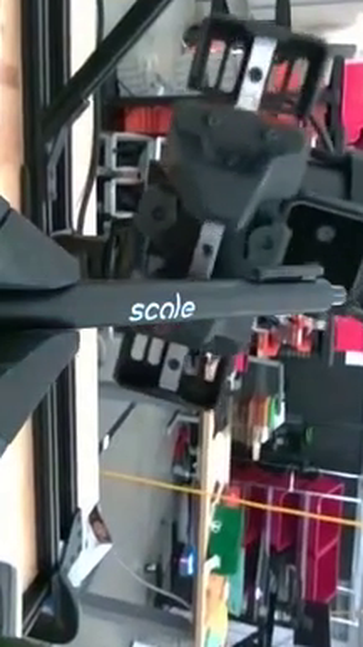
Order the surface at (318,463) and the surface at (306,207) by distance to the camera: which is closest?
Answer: surface at (306,207)
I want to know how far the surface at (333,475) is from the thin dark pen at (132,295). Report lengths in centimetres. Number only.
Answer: 507
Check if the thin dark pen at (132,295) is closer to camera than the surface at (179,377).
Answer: Yes.
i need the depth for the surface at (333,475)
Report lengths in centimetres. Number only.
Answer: 485
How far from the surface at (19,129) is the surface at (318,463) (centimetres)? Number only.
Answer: 476
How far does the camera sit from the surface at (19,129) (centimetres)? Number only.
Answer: 50
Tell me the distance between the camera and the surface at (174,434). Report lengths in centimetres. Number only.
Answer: 480
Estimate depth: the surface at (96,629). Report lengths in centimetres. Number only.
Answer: 332
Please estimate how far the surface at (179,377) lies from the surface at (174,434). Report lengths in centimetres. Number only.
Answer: 460
